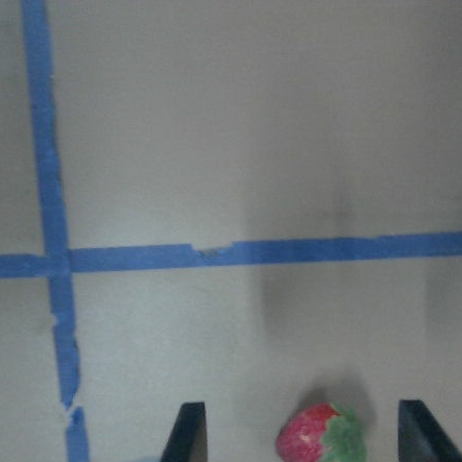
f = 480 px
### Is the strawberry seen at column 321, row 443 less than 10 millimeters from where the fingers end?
no

